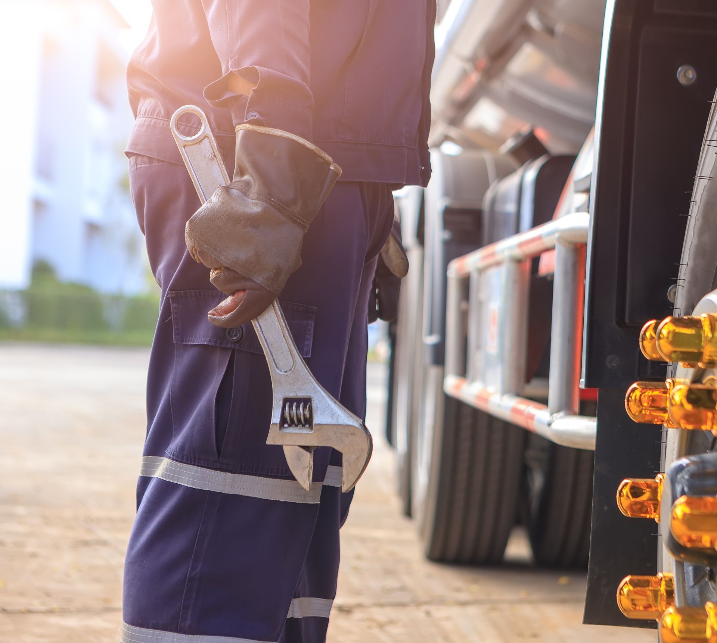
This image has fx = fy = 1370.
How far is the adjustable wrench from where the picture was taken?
approx. 124 cm

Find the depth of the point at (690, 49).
approx. 129 cm

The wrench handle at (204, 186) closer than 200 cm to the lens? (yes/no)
yes

